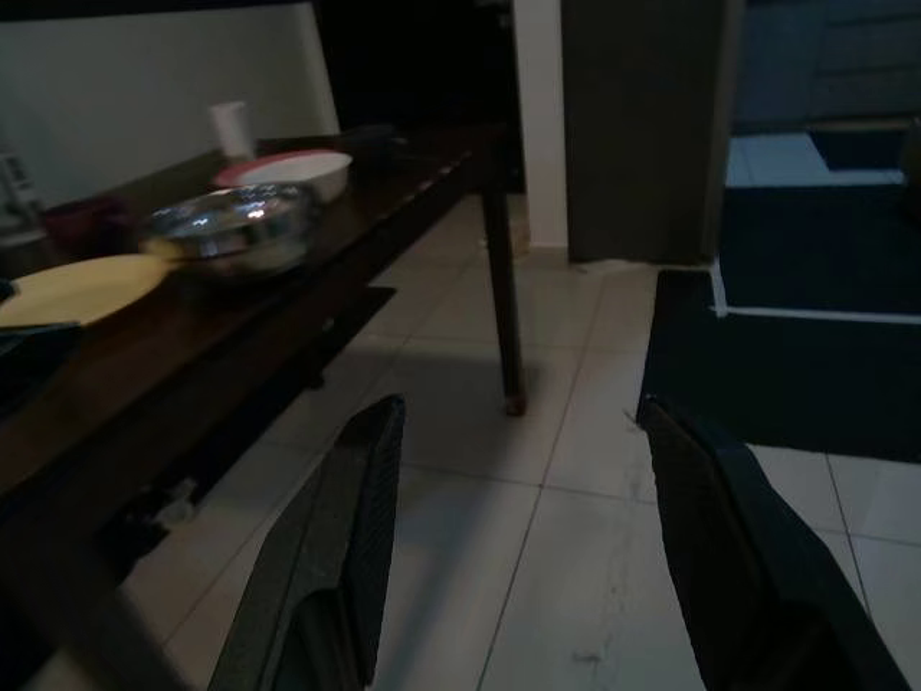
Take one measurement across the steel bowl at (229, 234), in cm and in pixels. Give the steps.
Physical size: about 15.2 cm
Endpoints: (144, 246), (316, 222)
Size in the image = sqrt((316 - 144)^2 + (246 - 222)^2) = 174 px
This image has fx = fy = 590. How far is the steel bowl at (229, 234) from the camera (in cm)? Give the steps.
Depth = focal length * physical size / size in the image = 590 * 15.2 / 174 = 51.5 cm
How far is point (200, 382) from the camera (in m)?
0.468
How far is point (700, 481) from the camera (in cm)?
8.4
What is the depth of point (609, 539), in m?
1.041
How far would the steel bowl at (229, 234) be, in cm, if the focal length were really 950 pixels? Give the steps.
Depth = focal length * physical size / size in the image = 950 * 15.2 / 174 = 83.0 cm
